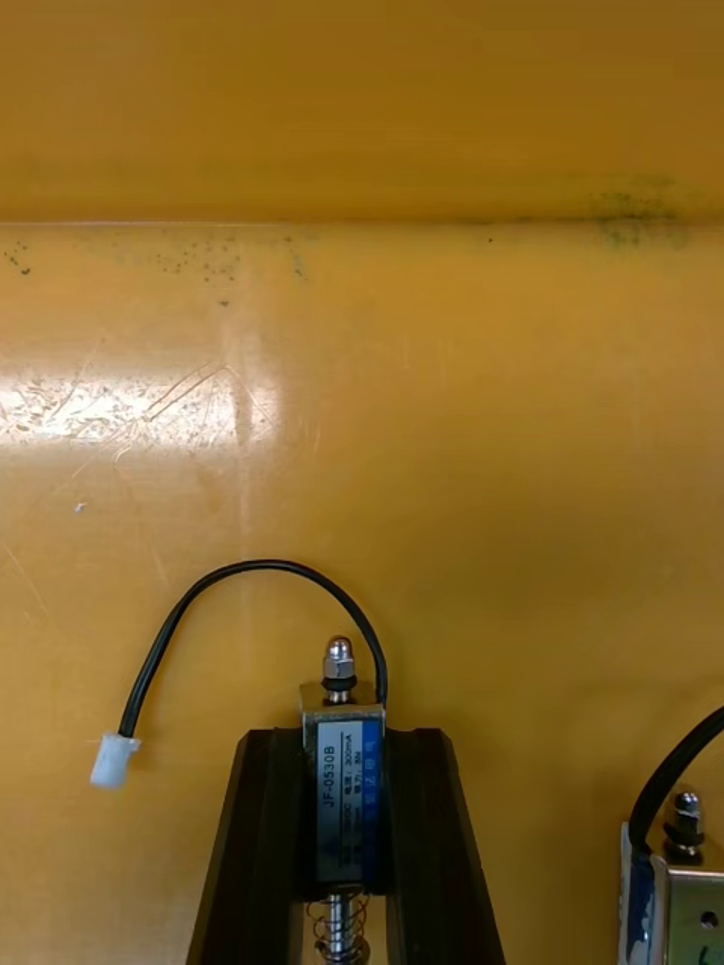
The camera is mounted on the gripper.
- Length of the white plug (longest side)? Reply in plain English.
- Around 0.4 inches long.
- camera to the white plug distance pls
Reply in plain English.
- Depth: 4.2 inches.
